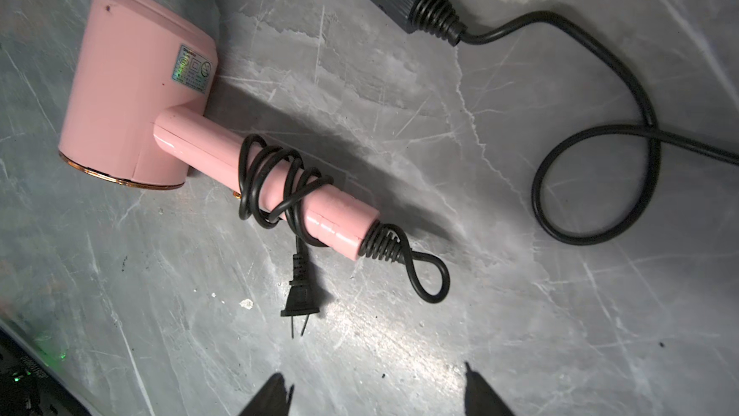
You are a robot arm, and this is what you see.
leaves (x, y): Leaves not found
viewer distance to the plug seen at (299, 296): 8 inches
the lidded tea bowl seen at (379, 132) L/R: Not in the image
